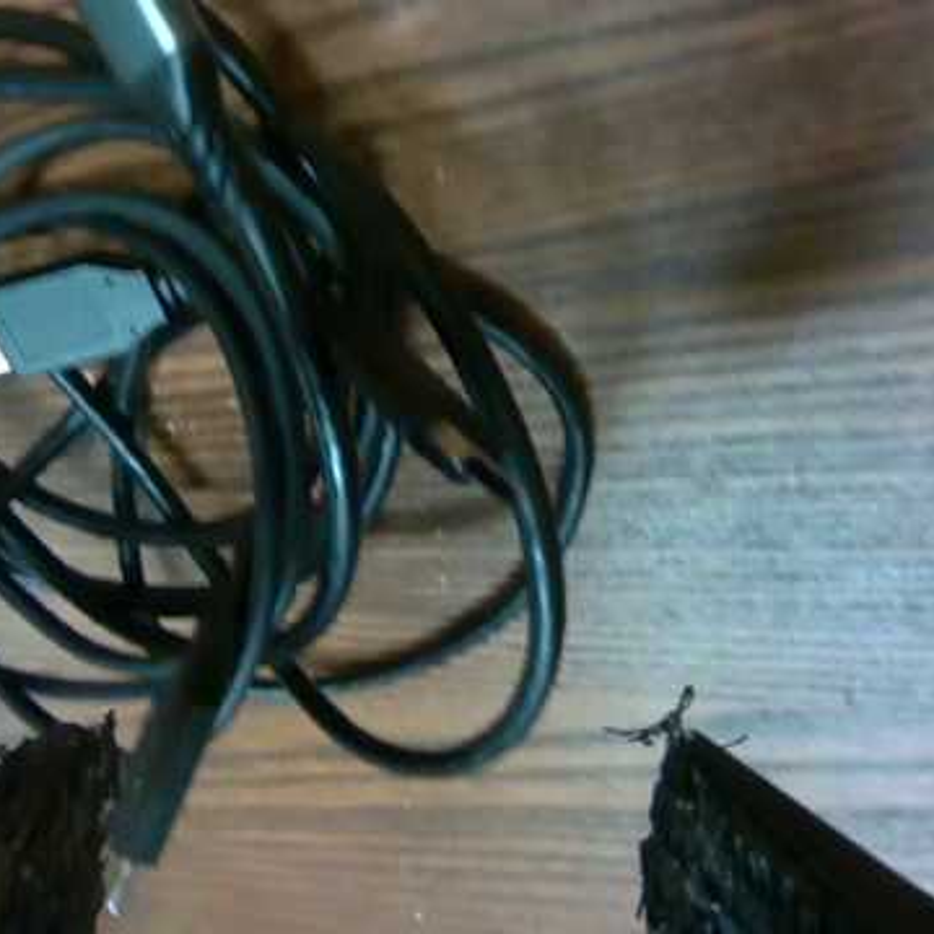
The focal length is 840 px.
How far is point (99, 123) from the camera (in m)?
0.13
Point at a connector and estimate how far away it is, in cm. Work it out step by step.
Location: (68, 315)
Opposite edges: (27, 279), (52, 368)
Apparent size = √((52 - 27)² + (368 - 279)²) = 92 px
True size ≈ 1.4 cm
Distance = focal length × true size / apparent size = 840 × 1.4 / 92 = 12.8 cm
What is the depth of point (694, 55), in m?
0.10
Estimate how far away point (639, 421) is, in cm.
13.0
